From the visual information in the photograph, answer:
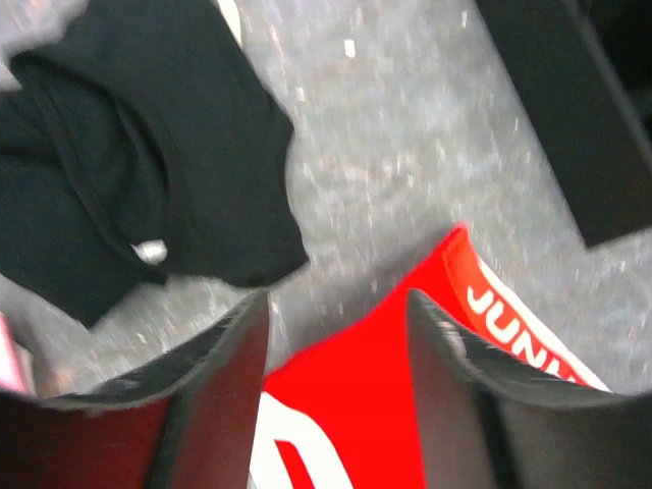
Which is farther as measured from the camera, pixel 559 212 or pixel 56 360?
pixel 559 212

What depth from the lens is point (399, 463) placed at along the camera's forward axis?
25.1 centimetres

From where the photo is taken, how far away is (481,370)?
8.0 cm

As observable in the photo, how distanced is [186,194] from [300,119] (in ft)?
0.346

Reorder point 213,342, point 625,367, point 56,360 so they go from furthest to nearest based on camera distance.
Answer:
point 625,367
point 56,360
point 213,342

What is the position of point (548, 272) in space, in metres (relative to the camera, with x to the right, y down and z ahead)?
(0.152, 0.019, 0.294)

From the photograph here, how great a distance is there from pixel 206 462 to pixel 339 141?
10.08 inches

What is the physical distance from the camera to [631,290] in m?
0.296

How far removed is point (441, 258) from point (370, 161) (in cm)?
8.6

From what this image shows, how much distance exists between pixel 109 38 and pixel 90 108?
48 mm

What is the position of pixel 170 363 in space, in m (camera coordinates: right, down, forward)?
(-0.031, 0.024, 0.088)

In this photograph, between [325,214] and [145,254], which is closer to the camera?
[145,254]

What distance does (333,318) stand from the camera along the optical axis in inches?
10.83

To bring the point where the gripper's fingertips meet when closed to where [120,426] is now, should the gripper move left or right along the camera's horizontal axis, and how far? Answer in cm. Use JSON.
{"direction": "left", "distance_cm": 2.6}

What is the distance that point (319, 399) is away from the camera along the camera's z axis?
0.839ft

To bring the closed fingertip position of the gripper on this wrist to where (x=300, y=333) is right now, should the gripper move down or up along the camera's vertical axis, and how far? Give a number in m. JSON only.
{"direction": "down", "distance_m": 0.036}

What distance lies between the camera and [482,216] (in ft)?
0.986

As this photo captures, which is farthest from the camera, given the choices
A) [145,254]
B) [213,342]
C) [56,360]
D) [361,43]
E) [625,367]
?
[361,43]

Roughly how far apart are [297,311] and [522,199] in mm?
176

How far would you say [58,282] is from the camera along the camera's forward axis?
0.228 meters

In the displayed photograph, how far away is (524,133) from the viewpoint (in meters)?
0.321

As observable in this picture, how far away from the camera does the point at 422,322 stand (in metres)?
0.115

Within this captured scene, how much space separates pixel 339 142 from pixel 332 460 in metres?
0.203

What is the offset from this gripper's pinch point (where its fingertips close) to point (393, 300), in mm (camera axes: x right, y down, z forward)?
(35, 13, 102)

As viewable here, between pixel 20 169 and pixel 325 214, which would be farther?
pixel 325 214

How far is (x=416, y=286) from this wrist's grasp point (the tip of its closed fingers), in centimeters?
12.6

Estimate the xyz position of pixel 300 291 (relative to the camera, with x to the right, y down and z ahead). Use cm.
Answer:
(-1.6, 3.0, 27.7)
